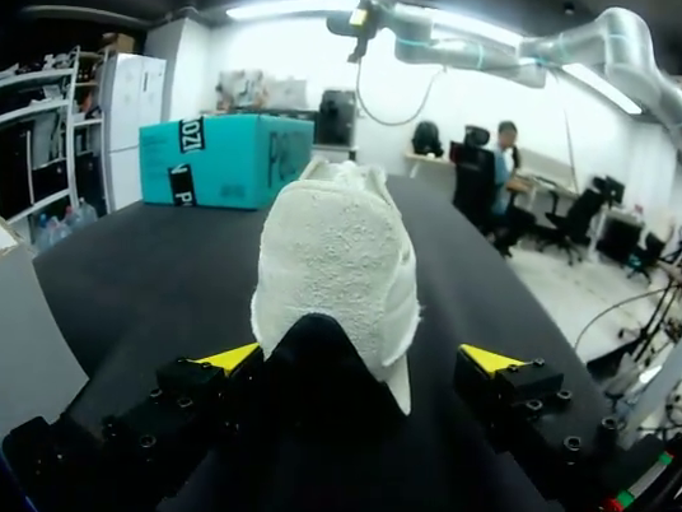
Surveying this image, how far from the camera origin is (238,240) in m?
0.320

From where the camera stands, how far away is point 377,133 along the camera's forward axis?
9.439 ft

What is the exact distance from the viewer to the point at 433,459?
3.97 inches

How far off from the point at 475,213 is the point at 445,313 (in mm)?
2070

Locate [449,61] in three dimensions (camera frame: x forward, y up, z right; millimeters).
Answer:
(558, 542, 291)

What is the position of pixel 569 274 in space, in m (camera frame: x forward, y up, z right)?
(2.006, -0.211, 2.311)

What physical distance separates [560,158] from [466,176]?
2.169 meters

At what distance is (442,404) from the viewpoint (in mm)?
133

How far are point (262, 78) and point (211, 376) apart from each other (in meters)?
3.679

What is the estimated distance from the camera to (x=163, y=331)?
16.5 centimetres

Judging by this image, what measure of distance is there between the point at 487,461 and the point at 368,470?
0.207ft

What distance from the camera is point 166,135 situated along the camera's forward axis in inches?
14.93

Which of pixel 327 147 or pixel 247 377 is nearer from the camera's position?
pixel 247 377

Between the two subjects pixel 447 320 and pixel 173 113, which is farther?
pixel 173 113

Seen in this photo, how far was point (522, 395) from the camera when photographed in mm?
58

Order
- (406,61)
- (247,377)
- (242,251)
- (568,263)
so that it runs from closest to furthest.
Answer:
(247,377)
(242,251)
(406,61)
(568,263)

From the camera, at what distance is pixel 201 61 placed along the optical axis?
8.691ft

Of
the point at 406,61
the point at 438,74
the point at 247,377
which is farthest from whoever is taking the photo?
the point at 438,74

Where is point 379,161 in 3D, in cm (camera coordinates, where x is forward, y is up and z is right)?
(301.9, 112.3, 44.8)

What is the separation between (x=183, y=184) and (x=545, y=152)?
387.8 centimetres

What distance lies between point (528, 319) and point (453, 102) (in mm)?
3250

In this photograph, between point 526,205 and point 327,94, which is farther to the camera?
point 526,205

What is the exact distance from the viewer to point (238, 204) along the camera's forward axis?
42.4 centimetres
